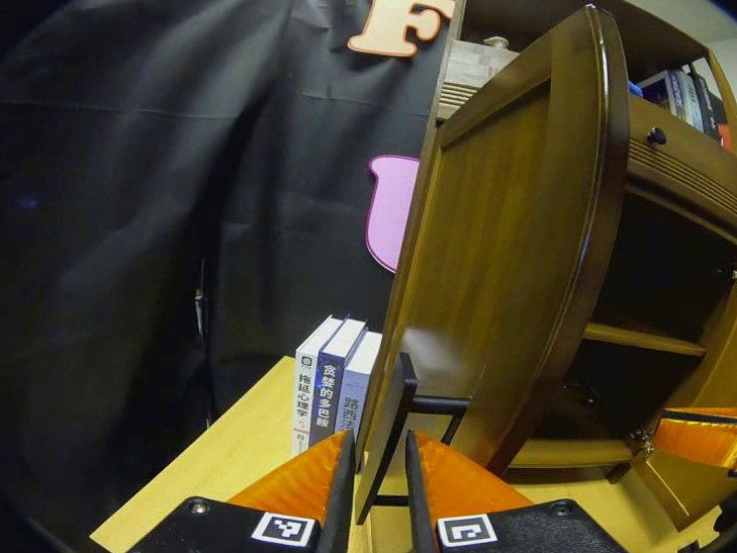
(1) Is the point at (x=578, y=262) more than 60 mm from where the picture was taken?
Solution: Yes.
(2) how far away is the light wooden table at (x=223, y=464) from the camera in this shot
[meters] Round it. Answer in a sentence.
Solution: The estimated depth of the light wooden table at (x=223, y=464) from the camera is 0.38 m.
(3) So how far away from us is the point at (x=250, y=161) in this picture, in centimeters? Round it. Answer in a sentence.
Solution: Measured from the camera, the point at (x=250, y=161) is 64 cm away.
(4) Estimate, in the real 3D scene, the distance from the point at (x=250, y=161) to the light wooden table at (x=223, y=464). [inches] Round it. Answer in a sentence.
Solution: In the real scene, the point at (x=250, y=161) and the light wooden table at (x=223, y=464) are separated by 26 in, point to point.
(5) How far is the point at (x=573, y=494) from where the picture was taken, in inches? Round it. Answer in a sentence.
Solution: Measured from the camera, the point at (x=573, y=494) is 14 in away.
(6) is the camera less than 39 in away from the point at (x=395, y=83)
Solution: Yes.
